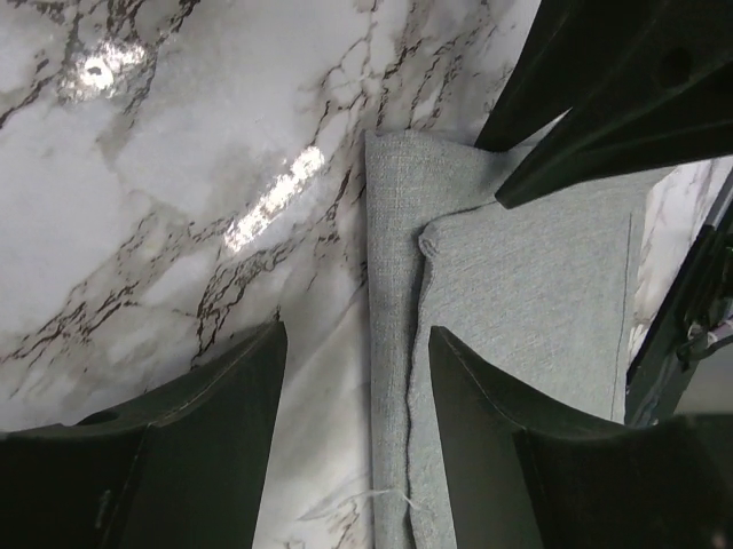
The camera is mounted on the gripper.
I need the approach-axis distance from the fingertips to the cloth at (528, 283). (in inches) Just the number.
=> 2.8
Sideways adjustment for the cloth in inches? Just the number. Positive means right.
=> 3.6
